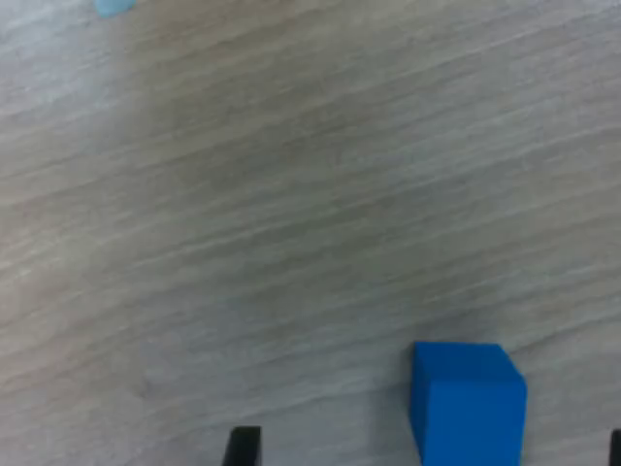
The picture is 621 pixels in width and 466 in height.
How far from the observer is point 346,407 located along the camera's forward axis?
183 millimetres

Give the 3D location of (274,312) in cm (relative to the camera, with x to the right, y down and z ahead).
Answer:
(-1.1, 2.3, 17.7)

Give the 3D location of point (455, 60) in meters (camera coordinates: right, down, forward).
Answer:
(0.039, -0.046, 0.159)

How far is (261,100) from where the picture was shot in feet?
0.536

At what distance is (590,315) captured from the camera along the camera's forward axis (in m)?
0.173

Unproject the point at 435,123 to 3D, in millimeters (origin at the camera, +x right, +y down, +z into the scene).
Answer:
(34, -30, 163)

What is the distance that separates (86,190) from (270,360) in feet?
0.240

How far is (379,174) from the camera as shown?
6.55 inches

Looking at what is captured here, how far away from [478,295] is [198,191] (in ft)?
0.284

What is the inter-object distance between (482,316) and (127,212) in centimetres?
10.8

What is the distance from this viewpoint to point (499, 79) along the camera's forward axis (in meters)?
0.159

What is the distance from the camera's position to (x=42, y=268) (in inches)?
6.97

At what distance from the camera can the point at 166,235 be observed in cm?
17.3

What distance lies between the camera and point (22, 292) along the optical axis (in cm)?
17.9

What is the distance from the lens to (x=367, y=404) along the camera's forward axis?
182 millimetres

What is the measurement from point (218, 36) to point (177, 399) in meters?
0.108

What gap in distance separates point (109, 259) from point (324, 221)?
64mm

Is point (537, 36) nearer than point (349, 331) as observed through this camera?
Yes

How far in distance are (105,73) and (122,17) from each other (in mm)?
15
